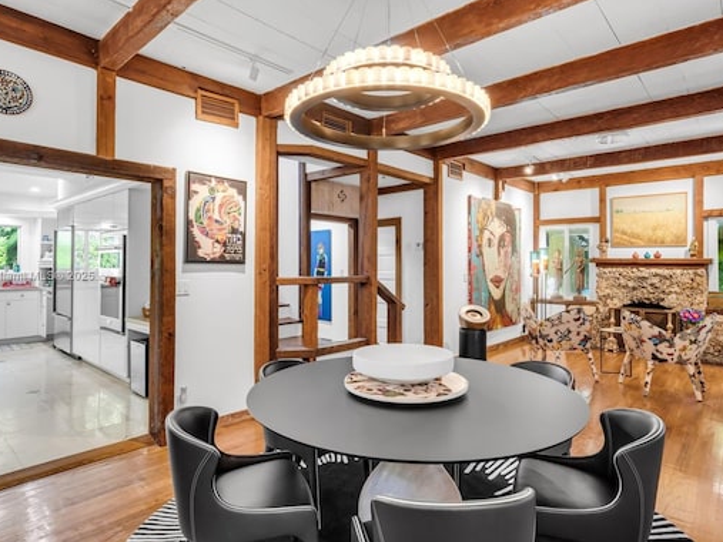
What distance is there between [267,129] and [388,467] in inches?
126

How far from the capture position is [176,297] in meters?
3.64

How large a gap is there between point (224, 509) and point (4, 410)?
4.02 meters

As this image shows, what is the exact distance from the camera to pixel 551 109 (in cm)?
469

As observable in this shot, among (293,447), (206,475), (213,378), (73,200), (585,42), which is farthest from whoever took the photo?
(73,200)

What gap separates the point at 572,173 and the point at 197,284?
6.45 m

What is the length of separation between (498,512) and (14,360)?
25.2 feet

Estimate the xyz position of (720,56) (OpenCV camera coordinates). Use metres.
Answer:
(2.79, -1.67, 3.48)

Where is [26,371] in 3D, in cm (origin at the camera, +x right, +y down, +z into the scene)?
(-436, 131, 589)

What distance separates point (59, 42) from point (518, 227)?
6.89 m

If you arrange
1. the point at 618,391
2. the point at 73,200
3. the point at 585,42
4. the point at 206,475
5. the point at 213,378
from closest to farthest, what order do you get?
the point at 206,475 < the point at 585,42 < the point at 213,378 < the point at 618,391 < the point at 73,200

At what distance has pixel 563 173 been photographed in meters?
7.12

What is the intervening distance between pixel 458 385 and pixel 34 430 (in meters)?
3.75

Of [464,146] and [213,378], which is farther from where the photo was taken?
[464,146]

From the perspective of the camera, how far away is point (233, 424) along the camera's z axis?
13.2 ft

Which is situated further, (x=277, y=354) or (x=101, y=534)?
(x=277, y=354)

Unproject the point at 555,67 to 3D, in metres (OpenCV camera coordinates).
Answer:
(1.53, -1.61, 3.56)

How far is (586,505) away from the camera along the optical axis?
1718 millimetres

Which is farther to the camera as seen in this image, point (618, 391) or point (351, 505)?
point (618, 391)

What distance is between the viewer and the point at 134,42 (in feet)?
9.24

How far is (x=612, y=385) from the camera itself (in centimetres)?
527

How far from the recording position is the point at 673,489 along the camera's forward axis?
2827 mm

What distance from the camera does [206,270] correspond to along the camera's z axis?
3.83 metres
